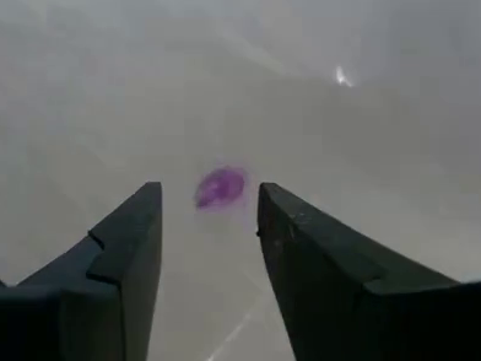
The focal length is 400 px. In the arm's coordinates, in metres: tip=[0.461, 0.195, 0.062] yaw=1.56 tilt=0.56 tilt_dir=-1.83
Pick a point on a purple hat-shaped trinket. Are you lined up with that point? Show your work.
Purple hat-shaped trinket: pixel (220, 188)
Spot straight below the gripper: (283, 160)
Error right in the image ~ -0.026 m
Error up in the image ~ -0.015 m
Image right, in the arm's axes = (cos(yaw), sin(yaw)) = (cos(1.56), sin(1.56)) = (0.011, 1.000)
Image up, in the arm's axes = (-sin(yaw), cos(yaw)) = (-1.000, 0.011)
Move = error right * image right + error up * image up = -0.026 * (0.011, 1.000) + (-0.015) * (-1.000, 0.011) = (0.015, -0.026) m
New position = tip + move = (0.461, 0.195) + (0.015, -0.026) = (0.476, 0.169) m
Length of the move = sqrt(0.015**2 + (-0.026)**2) = 0.030 m
Lined up (within 0.02 m)? 0.030 >= 0.02, so no
